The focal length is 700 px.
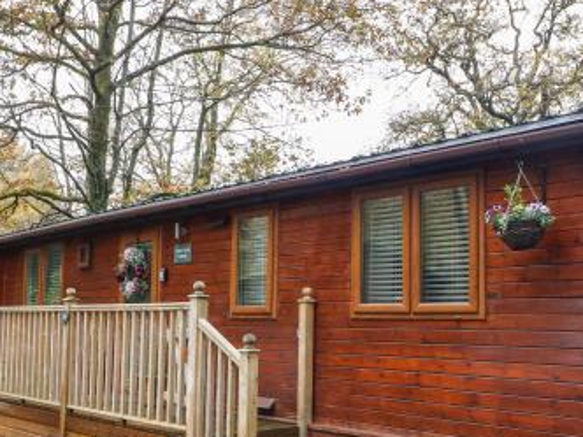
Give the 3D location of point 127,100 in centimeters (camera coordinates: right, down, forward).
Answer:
(-435, -311, 1877)

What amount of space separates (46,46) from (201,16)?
10.5 feet

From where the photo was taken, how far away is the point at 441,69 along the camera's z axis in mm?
17268

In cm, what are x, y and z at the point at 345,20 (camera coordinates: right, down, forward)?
(106, -388, 1386)

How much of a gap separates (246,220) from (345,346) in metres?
1.92

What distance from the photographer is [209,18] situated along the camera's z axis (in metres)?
15.4

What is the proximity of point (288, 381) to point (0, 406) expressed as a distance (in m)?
3.71

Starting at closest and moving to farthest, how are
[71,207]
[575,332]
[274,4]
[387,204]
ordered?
[575,332], [387,204], [274,4], [71,207]

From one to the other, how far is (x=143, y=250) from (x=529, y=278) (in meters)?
5.23

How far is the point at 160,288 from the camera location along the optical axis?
8516 millimetres

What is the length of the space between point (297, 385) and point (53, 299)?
569 cm

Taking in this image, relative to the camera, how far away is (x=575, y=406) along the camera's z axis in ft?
15.2

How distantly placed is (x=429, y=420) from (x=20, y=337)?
4.75 metres

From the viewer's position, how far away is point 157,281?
28.1 ft

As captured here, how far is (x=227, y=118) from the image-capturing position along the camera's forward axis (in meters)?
18.6

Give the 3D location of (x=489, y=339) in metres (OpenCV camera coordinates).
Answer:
(1.49, 0.91, 5.18)

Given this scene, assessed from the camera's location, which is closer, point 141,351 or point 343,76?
point 141,351

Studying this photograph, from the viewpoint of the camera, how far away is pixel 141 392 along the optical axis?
6.15m

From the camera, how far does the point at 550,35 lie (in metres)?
16.8

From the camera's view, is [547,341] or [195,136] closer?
[547,341]

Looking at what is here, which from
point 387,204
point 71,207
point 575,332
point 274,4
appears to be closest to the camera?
point 575,332

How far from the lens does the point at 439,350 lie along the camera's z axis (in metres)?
5.49

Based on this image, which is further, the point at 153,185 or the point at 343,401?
the point at 153,185
